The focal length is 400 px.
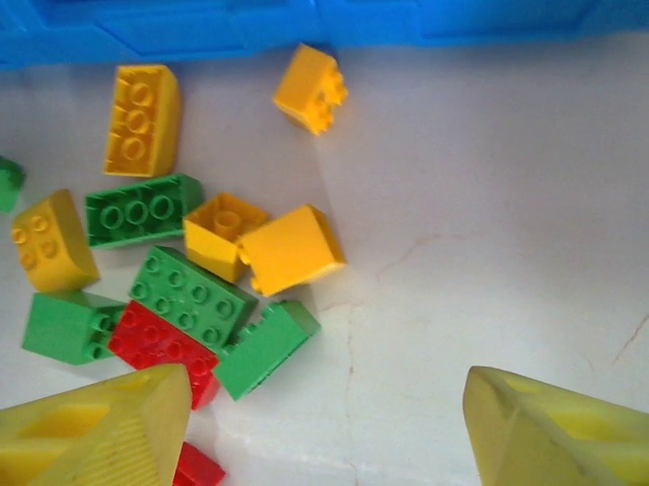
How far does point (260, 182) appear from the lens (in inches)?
8.95

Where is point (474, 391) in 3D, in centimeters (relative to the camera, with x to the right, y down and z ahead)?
(3.4, 3.3, 8.9)

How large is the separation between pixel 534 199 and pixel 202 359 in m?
0.18

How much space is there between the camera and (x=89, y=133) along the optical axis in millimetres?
257

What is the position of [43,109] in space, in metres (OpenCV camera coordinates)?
(-0.190, -0.091, 0.268)

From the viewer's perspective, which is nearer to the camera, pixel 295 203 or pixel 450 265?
pixel 450 265

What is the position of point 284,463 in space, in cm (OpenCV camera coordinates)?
(-2.0, 11.7, 21.1)

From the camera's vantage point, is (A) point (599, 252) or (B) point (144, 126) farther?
(B) point (144, 126)

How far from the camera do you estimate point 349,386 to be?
0.678 feet

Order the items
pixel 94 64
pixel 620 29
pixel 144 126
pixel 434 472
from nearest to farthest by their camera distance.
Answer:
pixel 620 29 → pixel 434 472 → pixel 144 126 → pixel 94 64

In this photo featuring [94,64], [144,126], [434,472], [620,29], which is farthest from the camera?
[94,64]

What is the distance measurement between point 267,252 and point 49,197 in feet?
0.50

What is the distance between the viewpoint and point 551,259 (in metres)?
0.19

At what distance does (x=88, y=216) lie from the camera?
0.23 meters

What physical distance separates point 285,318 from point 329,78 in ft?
0.39

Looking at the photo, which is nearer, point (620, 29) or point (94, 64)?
point (620, 29)

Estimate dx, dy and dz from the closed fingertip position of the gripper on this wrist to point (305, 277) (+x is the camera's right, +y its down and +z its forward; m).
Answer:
(-0.009, -0.018, 0.091)

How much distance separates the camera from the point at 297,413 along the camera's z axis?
211mm

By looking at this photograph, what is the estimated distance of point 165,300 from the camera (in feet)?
0.68

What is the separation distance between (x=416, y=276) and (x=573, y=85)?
0.12 meters

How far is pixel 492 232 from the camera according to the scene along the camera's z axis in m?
0.20

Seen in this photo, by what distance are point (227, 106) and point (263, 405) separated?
0.17m

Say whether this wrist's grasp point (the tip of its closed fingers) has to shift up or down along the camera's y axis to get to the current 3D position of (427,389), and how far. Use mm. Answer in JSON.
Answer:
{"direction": "down", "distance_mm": 39}

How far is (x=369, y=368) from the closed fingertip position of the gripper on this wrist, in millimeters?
118

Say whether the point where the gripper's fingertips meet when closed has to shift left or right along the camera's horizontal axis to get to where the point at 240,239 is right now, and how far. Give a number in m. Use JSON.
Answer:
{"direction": "left", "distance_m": 0.042}

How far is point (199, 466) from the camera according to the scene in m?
0.21

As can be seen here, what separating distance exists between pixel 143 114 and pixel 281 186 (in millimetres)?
89
